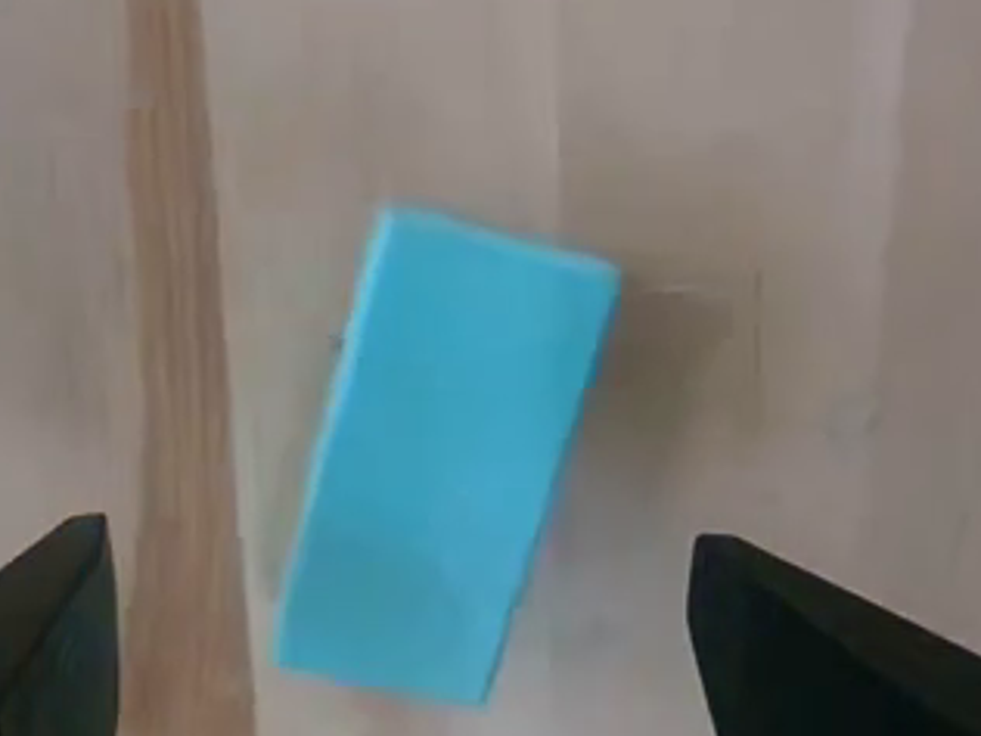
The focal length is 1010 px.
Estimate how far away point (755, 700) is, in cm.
9.2
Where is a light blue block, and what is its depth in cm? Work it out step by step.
Pixel: (442, 451)
Endpoints: (376, 689), (503, 234)
Size in pixels = √((503 − 376)² + (689 − 234)²) = 472 px
Actual size ≈ 5.9 cm
Distance from the camera = focal length × actual size ÷ size in pixels = 1010 × 5.9 ÷ 472 = 12.6 cm
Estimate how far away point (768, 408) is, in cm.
13.7
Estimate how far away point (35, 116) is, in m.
0.12
